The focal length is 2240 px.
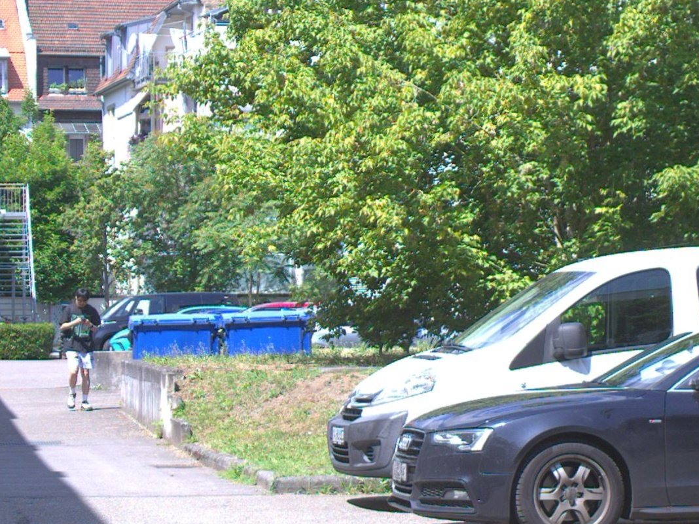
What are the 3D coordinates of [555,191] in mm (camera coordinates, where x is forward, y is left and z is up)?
(24769, -2261, 769)

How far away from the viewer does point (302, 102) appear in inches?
1086

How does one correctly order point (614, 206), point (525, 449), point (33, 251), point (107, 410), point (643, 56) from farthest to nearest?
point (33, 251) > point (107, 410) > point (614, 206) > point (643, 56) > point (525, 449)

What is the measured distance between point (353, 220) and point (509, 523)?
11396 millimetres

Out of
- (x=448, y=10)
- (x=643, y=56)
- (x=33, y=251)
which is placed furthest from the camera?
(x=33, y=251)

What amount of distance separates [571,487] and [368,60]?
11228mm

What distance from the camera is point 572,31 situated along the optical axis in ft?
79.5

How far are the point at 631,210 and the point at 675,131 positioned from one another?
1.37m

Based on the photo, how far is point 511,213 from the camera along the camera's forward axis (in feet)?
85.6

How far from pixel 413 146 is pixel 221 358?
7.36 meters

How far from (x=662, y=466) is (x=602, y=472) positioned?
36 cm

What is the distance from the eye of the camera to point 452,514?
13.4 m

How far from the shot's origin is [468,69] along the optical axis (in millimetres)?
25797

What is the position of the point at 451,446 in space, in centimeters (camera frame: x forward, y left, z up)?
(1338, -61, -109)

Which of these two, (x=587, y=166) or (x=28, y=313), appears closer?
(x=587, y=166)

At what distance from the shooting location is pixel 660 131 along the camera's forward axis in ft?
77.6

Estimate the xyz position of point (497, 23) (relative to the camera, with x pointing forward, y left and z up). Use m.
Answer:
(24.95, -1.65, 2.62)

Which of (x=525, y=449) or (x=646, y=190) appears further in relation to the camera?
(x=646, y=190)

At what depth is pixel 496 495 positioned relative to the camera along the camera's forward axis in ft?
43.6

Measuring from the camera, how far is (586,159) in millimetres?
23758

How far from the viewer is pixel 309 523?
15.8m

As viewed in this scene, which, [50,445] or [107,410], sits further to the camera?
[107,410]

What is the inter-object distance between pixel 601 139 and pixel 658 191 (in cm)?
88
